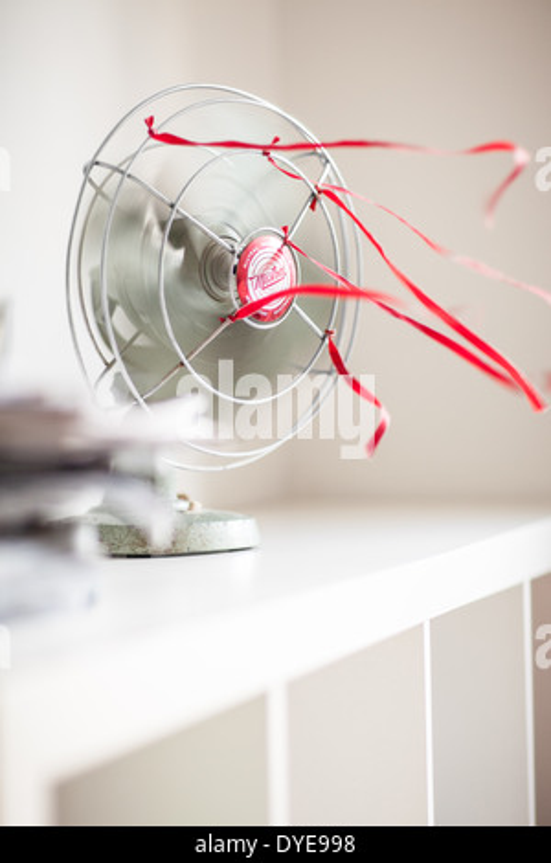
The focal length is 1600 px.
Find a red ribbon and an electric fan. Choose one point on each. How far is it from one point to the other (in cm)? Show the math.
Red ribbon: pixel (370, 144), depth ≈ 106.9 cm
Electric fan: pixel (201, 276), depth ≈ 112.5 cm
Offset in the image plane ≈ 14.2 cm
Depth offset = 112.5 - 106.9 = 5.6 cm
Total distance = √(offset in the image plane² + depth offset²) = √(14.2² + 5.6²) = 15.3 cm
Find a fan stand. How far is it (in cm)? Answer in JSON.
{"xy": [184, 533], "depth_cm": 110.9}
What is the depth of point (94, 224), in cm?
110.9
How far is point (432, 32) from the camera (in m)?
1.566
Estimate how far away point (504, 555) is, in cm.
117.9
